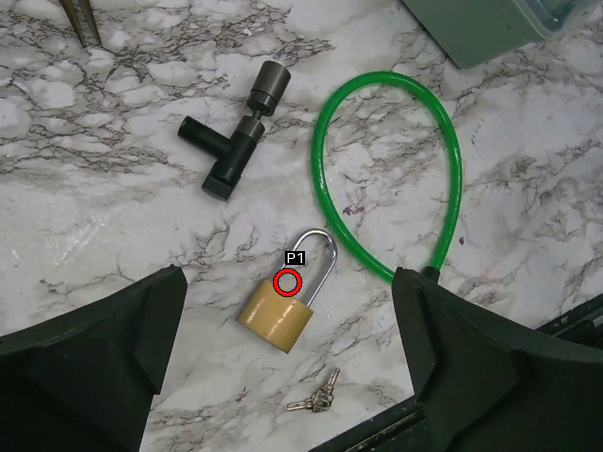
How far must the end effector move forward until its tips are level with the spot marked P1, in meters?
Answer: approx. 0.105 m
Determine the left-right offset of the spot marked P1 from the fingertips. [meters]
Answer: left by 0.009 m
